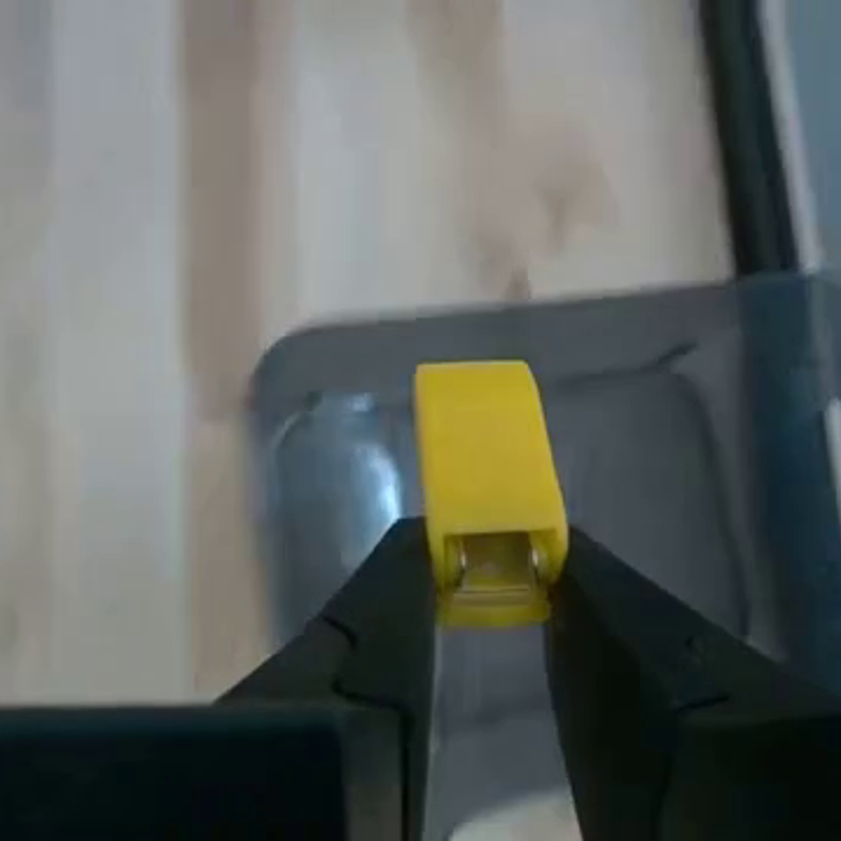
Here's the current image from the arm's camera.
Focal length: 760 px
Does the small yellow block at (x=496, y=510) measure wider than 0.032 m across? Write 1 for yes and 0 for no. 0
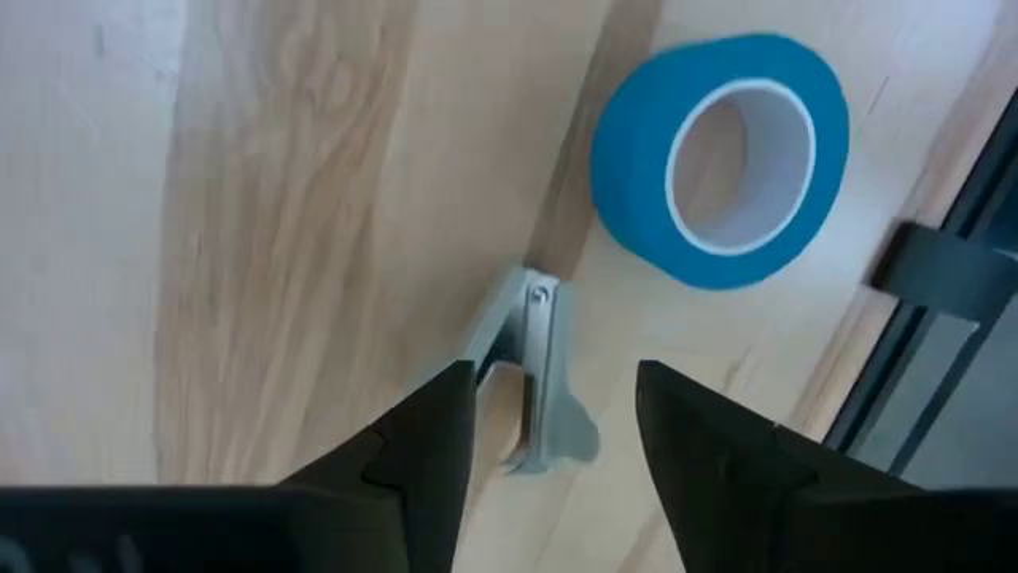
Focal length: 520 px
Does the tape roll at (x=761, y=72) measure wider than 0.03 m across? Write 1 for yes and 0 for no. 1
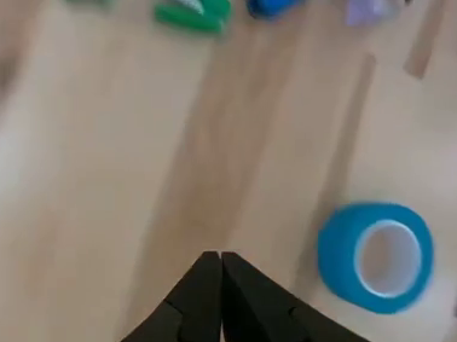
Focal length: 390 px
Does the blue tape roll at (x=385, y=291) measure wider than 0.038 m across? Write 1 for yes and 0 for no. 1
